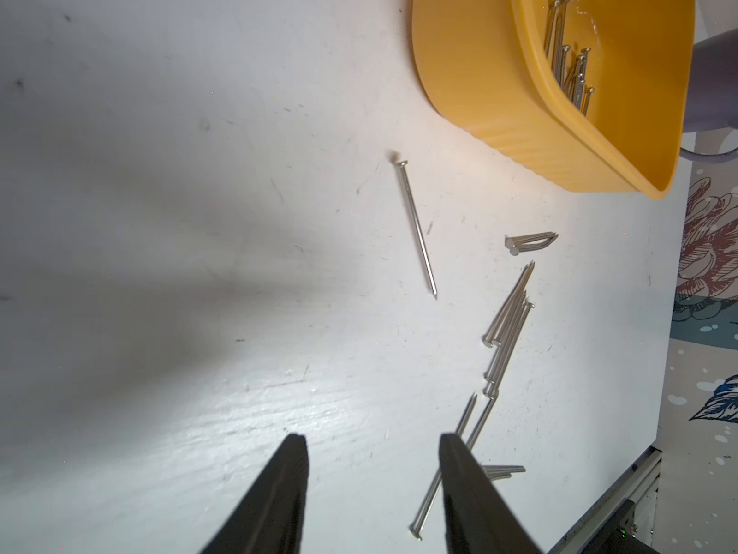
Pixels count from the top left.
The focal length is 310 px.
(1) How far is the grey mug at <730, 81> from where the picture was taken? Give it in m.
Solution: ~0.264m.
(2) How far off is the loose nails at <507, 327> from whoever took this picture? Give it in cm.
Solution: ~23.1cm.
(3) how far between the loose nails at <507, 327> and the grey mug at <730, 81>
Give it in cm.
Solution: ~29.6cm.
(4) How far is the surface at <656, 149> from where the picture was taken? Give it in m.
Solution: ~0.236m.
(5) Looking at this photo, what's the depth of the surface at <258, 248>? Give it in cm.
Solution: ~12.2cm.
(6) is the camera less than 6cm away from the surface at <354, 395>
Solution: No.
